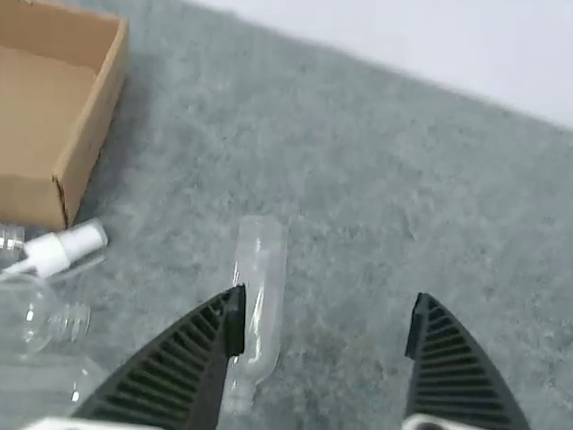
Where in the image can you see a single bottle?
[258, 297]

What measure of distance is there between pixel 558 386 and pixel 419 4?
360 mm

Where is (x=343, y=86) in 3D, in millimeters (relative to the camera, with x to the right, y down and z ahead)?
(58, -131, 439)

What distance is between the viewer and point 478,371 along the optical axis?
3.55 inches

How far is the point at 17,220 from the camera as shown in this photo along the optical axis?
256mm

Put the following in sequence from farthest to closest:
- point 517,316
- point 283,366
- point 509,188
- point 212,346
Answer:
point 509,188 > point 517,316 > point 283,366 > point 212,346

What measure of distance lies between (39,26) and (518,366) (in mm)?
433

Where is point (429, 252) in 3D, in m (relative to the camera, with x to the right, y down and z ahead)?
(0.117, 0.031, 0.353)

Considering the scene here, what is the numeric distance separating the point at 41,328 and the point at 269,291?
13.3 cm

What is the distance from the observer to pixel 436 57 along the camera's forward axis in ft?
1.551

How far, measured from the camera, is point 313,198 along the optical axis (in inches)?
13.61

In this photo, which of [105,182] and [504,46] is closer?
[105,182]

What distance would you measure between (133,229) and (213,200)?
0.059 m

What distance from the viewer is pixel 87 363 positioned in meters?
0.236

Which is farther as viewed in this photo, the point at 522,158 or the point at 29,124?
the point at 522,158

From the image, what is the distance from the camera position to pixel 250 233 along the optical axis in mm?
310

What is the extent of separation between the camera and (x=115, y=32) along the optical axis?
1.050ft

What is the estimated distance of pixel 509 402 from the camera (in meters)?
0.081
